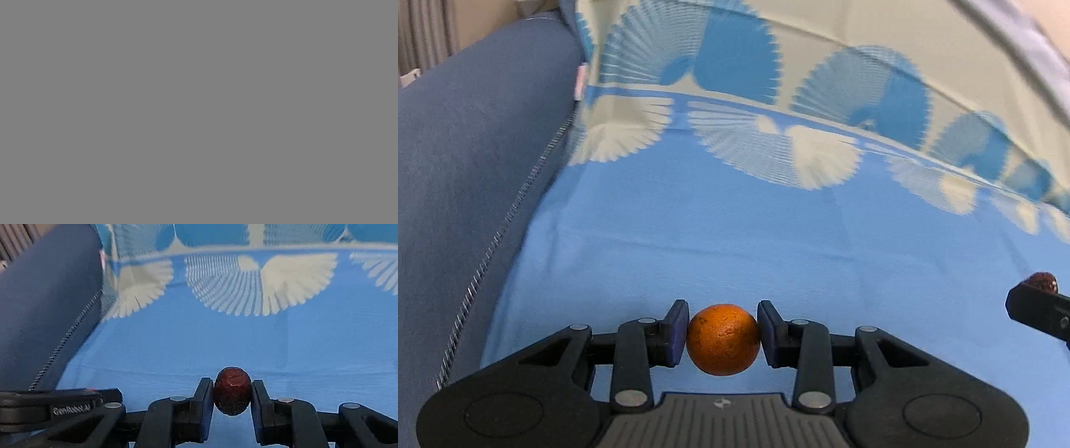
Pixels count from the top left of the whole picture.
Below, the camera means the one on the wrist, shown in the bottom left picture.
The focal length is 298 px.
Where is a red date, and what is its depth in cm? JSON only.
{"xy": [232, 395], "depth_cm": 13.4}
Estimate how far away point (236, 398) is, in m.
0.134
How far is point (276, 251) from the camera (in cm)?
50.8
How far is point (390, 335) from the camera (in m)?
0.342
